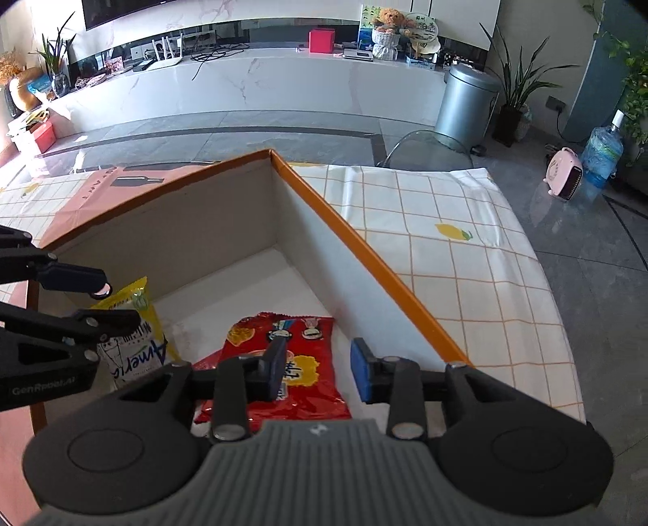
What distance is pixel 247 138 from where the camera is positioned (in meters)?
1.226

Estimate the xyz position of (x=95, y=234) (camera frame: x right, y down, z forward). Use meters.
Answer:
(-0.165, -0.027, 0.177)

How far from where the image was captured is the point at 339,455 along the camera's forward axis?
0.162 feet

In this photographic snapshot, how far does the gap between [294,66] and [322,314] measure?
1.389m

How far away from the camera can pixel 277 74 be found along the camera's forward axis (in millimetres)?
1236

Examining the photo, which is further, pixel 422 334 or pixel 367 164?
pixel 367 164

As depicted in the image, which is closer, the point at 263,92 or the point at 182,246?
the point at 182,246

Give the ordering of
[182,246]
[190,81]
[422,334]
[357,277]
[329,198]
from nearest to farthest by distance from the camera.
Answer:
[422,334] < [357,277] < [182,246] < [329,198] < [190,81]

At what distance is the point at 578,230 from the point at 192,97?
2022 millimetres

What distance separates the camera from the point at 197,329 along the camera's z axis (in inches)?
9.82

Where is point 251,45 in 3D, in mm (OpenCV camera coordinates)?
(-380, -1258, 1313)

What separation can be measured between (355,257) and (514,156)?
1666mm

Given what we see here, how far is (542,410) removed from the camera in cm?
5.3

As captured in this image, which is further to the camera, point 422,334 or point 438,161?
point 438,161

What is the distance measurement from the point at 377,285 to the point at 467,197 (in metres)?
0.302

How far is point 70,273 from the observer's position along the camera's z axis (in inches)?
6.13

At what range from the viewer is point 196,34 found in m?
1.197

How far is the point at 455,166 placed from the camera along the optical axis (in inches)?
46.66

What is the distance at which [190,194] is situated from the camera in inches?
8.24

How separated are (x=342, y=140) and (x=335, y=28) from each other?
0.726 meters

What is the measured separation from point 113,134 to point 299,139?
112.9 centimetres

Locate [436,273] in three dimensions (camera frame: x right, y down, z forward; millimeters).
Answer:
(120, 2, 300)

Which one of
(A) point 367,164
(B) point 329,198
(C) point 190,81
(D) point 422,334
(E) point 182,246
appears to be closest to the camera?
(D) point 422,334
